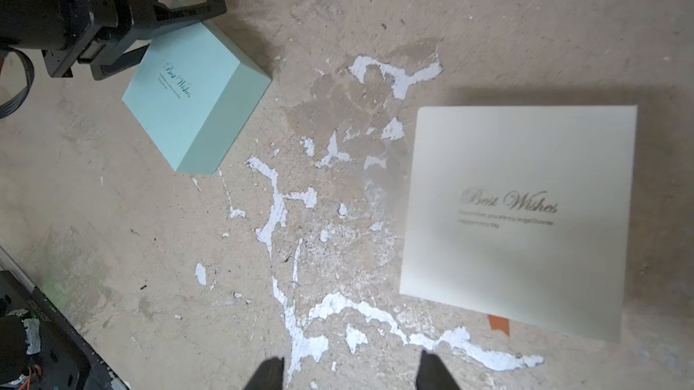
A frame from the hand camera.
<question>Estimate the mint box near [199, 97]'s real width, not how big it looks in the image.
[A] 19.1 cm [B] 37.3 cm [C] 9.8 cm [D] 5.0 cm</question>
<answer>[C]</answer>
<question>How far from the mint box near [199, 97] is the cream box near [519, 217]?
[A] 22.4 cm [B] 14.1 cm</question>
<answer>[A]</answer>
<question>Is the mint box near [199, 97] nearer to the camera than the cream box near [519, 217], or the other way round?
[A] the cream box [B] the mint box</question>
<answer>[A]</answer>
